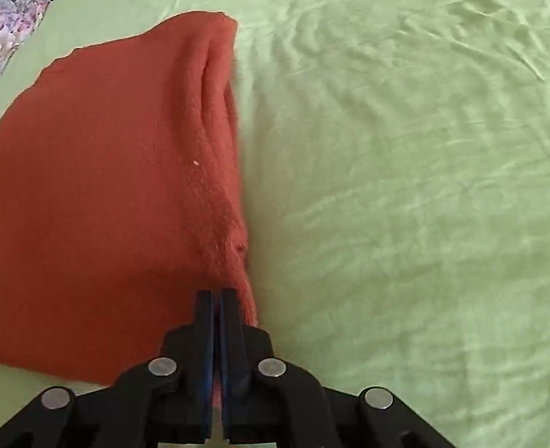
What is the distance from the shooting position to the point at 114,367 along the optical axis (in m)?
0.124

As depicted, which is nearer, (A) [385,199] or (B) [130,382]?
(B) [130,382]

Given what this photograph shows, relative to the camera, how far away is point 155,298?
132 millimetres

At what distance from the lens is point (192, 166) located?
156 millimetres

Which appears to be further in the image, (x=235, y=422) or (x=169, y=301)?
(x=169, y=301)

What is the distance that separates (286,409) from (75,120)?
8.80 inches

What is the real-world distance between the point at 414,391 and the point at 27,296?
0.590ft

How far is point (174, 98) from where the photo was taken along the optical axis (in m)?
0.186

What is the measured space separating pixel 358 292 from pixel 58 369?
139mm

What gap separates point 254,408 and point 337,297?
6.0cm

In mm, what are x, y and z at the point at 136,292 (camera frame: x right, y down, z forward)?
(-58, 30, 134)

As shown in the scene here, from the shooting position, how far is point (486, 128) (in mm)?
140

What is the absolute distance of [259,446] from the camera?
96 millimetres

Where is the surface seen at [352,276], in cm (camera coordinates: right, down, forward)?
(2.9, 1.9, 12.5)

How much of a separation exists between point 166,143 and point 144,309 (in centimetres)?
8.7

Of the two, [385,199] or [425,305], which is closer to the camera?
[425,305]

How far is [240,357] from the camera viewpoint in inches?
3.35

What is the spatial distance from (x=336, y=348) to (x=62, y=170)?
0.582 ft

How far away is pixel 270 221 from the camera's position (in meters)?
0.158

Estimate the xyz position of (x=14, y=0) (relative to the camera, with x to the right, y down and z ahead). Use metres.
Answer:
(-0.575, -0.524, 0.488)

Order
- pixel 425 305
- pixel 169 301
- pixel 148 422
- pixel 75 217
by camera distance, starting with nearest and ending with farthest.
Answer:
pixel 148 422
pixel 425 305
pixel 169 301
pixel 75 217

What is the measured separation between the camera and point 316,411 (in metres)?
0.066

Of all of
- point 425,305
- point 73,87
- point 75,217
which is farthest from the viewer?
point 73,87
